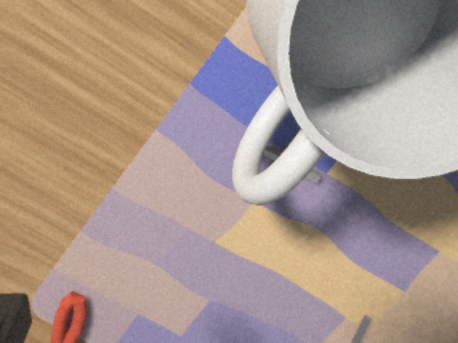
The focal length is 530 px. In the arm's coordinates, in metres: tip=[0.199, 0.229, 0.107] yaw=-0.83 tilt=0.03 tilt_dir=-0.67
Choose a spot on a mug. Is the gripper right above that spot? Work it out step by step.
Mug: pixel (405, 31)
Spot straight below the gripper: (226, 120)
Offset right in the image ≈ 0.071 m
Offset up in the image ≈ 0.036 m
Image right, in the arm's axes = (cos(yaw), sin(yaw)) = (cos(-0.83), sin(-0.83)) = (0.675, -0.738)
Image up, in the arm's axes = (-sin(yaw), cos(yaw)) = (0.738, 0.675)
Move = offset right * image right + offset up * image up = 0.071 * (0.675, -0.738) + 0.036 * (0.738, 0.675) = (0.074, -0.028) m
Goal = tip + move = (0.199, 0.229) + (0.074, -0.028) = (0.273, 0.201) m
Length of the move = sqrt(0.074^2 + (-0.028)^2) = 0.079 m
Lined up (within 0.02 m)? 0.079 >= 0.02, so no
